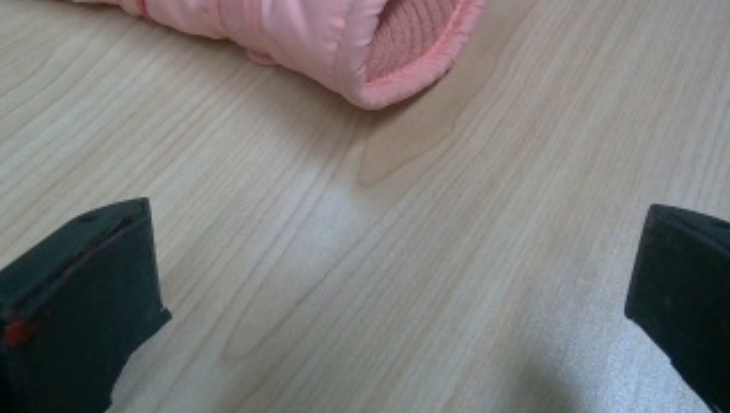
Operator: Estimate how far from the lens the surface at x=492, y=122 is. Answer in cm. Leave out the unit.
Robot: 15.4
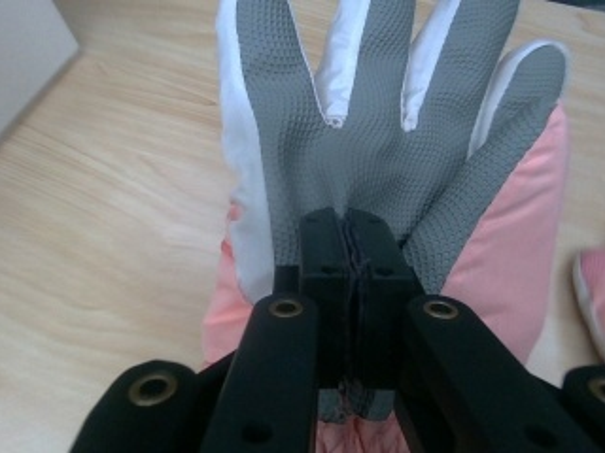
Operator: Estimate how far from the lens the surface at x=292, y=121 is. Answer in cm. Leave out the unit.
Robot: 14.4
